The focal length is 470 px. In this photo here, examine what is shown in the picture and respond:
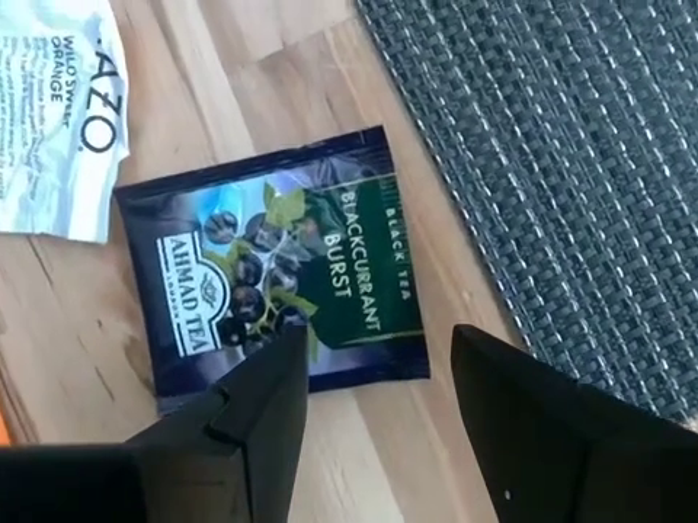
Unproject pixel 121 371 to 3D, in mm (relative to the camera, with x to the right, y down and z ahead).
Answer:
(-64, 31, 131)

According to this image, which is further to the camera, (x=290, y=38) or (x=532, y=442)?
(x=290, y=38)

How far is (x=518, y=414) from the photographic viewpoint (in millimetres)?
75

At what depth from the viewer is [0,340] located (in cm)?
13.3

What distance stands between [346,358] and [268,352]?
38mm

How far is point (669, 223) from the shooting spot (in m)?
0.120

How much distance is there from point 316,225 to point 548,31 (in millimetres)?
78

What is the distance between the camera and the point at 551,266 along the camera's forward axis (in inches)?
4.83

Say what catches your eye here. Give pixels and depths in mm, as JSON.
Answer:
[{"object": "dark blue tea sachet", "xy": [262, 276], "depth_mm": 124}]

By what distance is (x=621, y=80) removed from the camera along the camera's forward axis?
121 millimetres

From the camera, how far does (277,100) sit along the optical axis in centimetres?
12.7

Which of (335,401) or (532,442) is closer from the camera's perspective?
(532,442)

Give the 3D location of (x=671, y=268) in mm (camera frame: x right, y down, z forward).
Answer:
(82, 2, 120)

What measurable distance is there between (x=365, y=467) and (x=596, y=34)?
128 mm

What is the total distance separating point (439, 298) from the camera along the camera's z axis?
0.410 feet

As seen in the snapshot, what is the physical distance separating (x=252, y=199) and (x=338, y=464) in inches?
2.95

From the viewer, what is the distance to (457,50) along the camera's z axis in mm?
124
